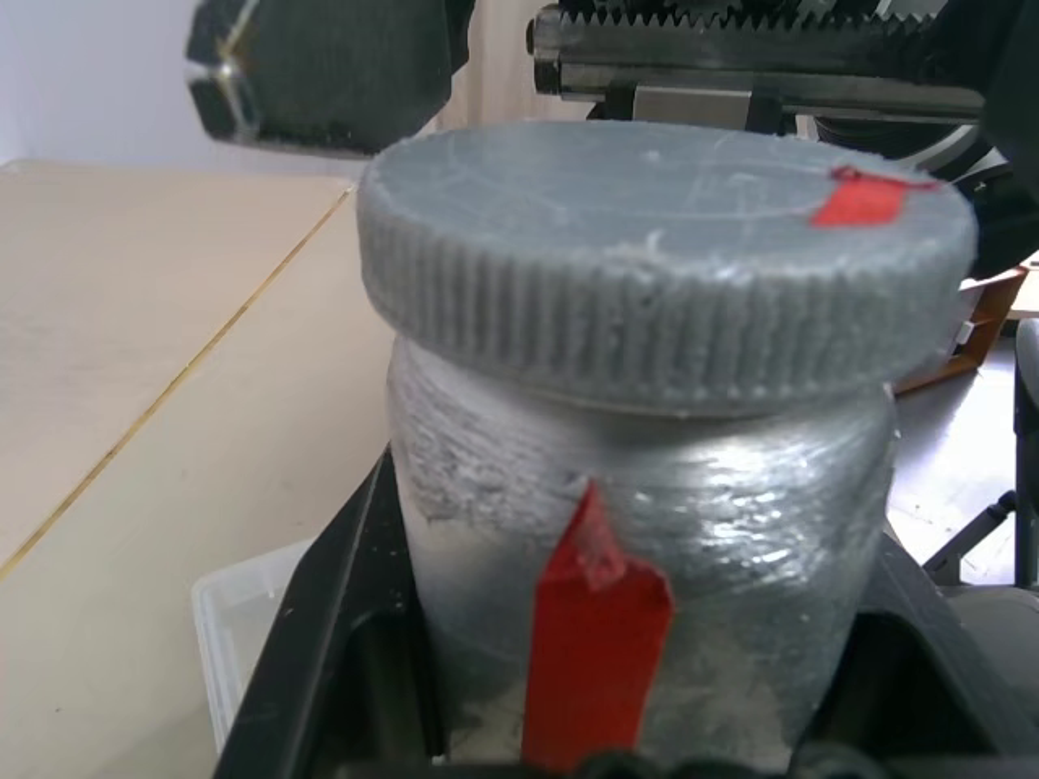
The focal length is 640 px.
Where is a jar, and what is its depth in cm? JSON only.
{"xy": [625, 309], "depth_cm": 4.8}
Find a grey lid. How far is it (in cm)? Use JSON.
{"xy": [614, 263], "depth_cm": 4.7}
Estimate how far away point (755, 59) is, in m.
0.09
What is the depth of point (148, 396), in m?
0.33
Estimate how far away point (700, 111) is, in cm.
9.4
